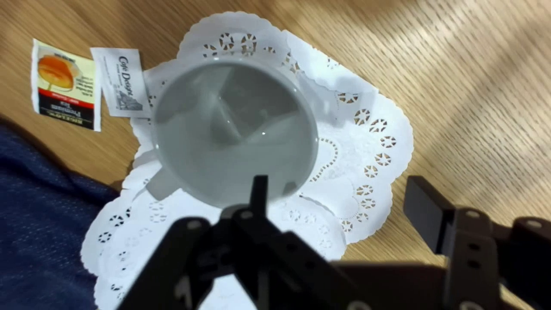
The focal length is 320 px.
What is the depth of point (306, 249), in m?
0.093
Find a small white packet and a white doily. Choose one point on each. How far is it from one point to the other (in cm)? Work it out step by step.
Small white packet: at (117, 60), depth ≈ 25.0 cm
White doily: at (364, 128), depth ≈ 25.9 cm
Difference across the image ≈ 20.4 cm
Depth difference = 25.9 - 25.0 = 0.9 cm
Total distance = √(difference across the image² + depth difference²) = √(20.4² + 0.9²) = 20.4 cm
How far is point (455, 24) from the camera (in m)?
0.217
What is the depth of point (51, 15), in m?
0.239
